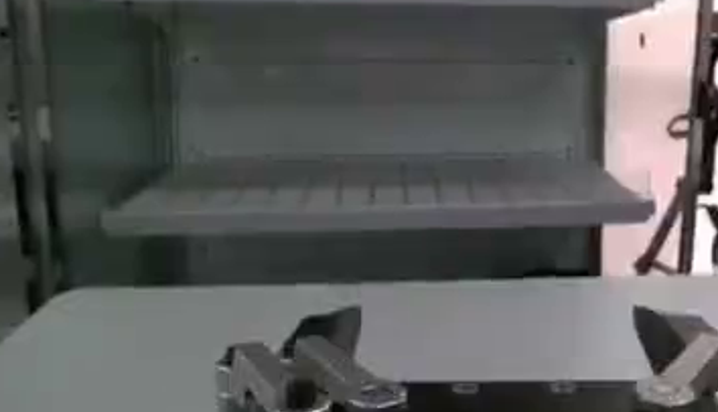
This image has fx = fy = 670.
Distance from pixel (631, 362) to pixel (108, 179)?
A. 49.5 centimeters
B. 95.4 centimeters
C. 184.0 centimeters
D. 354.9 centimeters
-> B
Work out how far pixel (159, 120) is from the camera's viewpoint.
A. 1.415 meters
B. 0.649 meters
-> A
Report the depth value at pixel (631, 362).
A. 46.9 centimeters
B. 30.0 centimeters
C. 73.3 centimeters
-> A
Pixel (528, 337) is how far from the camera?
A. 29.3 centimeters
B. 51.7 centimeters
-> B
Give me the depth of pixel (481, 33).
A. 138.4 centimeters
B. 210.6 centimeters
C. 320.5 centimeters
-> A
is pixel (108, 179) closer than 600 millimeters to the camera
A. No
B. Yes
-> A
